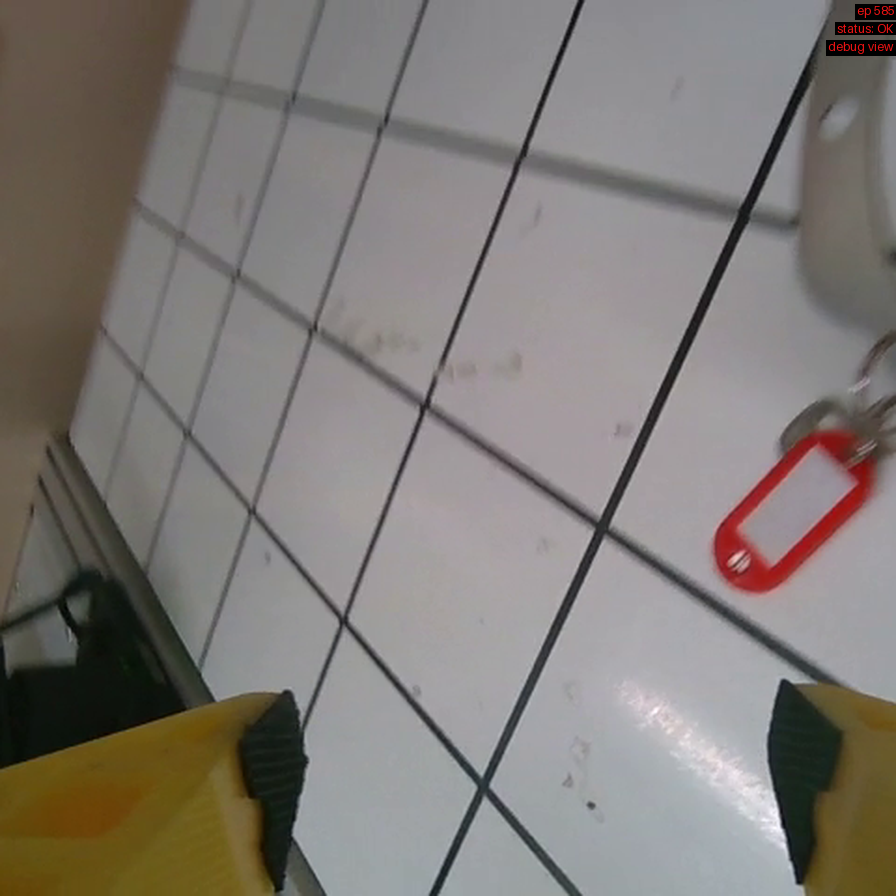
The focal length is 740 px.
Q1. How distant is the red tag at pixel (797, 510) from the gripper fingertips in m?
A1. 0.118 metres.

